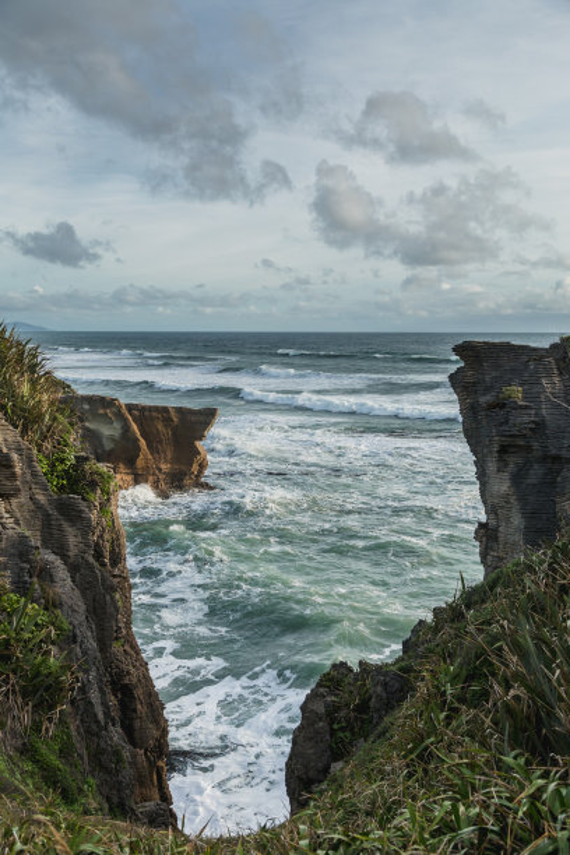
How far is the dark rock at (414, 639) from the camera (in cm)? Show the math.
Opposite edges: (427, 621), (403, 655)
Physical span ≈ 40.9 cm
Apparent span = √((427 - 403)² + (655 - 621)²) = 42 px
Focal length ≈ 690 px
Distance = focal length × physical span / apparent span = 690 × 40.9 / 42 = 671.9 cm
